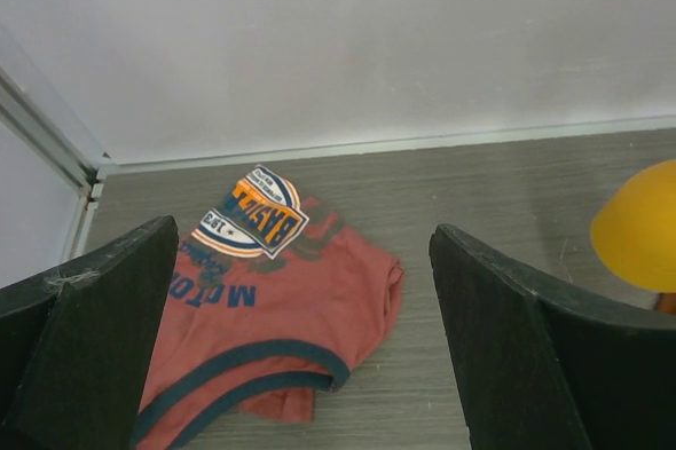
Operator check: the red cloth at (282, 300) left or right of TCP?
left
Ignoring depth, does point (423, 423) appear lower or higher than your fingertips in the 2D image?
lower
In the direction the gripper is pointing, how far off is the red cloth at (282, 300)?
0.111m
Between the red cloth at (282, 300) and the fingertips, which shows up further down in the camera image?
the red cloth at (282, 300)
